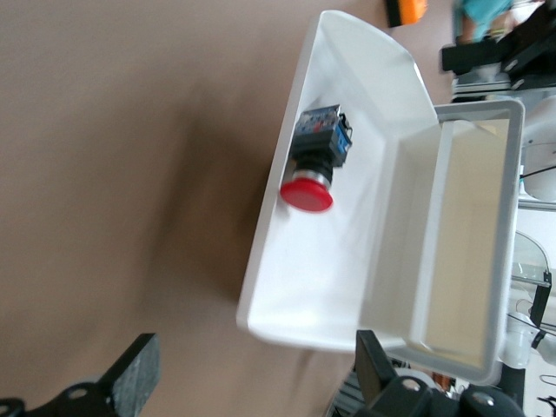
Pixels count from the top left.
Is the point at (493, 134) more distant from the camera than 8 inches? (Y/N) Y
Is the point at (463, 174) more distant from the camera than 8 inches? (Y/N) Y
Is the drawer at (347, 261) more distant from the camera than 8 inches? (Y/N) Y
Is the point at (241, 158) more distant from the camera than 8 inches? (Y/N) Y
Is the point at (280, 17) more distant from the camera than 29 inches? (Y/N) N
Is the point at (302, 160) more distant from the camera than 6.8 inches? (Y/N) Y
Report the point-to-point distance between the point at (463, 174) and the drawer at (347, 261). 6.3 inches
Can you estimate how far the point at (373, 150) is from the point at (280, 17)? 9.1 inches
